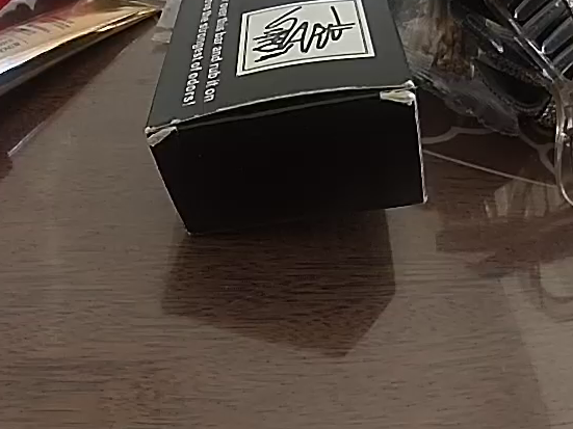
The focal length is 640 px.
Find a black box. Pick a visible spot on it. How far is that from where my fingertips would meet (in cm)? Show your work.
Where the fingertips would meet: at (203, 423), depth ≈ 13.1 cm
Black box: at (286, 96), depth ≈ 12.6 cm
Ahead = object depth - fingertip depth = 12.6 - 13.1 = -0.5 cm
Right of the fingertips ≈ 1.7 cm
Down from the fingertips ≈ -6.7 cm
Straight-line distance = √(ahead² + right² + down²) = √((-0.5)² + 1.7² + (-6.7)²) = 6.9 cm
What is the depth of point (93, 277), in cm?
14.9
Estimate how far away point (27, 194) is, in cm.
16.9
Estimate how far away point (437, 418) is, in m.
0.123
